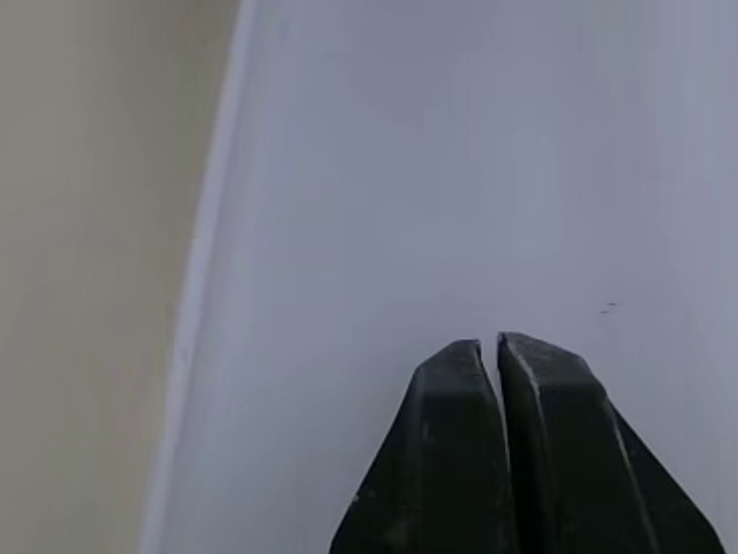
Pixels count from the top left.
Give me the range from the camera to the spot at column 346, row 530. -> 6.6 cm
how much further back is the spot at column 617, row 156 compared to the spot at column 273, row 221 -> 2.2 cm
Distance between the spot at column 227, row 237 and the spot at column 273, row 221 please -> 0.7 cm
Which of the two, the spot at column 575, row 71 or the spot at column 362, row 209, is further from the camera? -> the spot at column 575, row 71
